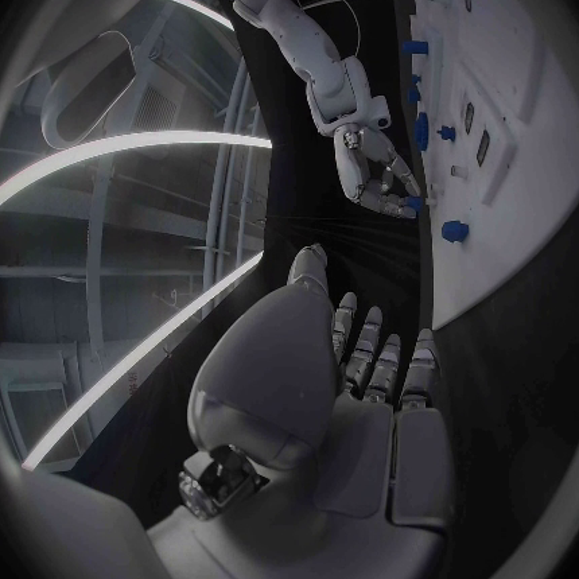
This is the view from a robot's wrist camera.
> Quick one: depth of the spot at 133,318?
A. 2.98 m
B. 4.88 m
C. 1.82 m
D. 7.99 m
C. 1.82 m
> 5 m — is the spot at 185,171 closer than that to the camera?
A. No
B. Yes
B. Yes
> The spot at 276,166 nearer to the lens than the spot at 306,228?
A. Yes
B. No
B. No
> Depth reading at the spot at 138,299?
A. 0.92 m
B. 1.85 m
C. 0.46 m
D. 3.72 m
B. 1.85 m
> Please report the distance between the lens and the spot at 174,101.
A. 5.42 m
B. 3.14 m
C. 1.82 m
C. 1.82 m
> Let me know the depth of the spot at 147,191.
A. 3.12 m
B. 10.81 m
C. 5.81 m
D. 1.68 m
D. 1.68 m
